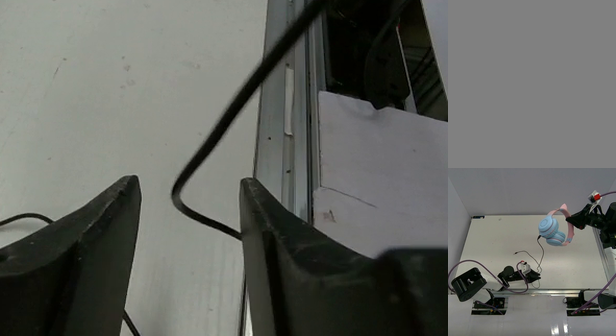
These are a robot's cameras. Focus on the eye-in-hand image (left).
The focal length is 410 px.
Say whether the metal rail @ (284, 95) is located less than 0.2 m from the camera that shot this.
no
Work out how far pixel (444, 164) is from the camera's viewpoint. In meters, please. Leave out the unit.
0.323
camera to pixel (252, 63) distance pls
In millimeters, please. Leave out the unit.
342
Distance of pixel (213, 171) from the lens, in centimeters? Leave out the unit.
27.9
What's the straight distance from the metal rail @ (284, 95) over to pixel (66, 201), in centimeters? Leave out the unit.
18.8
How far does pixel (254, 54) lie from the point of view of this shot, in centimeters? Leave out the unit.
34.8
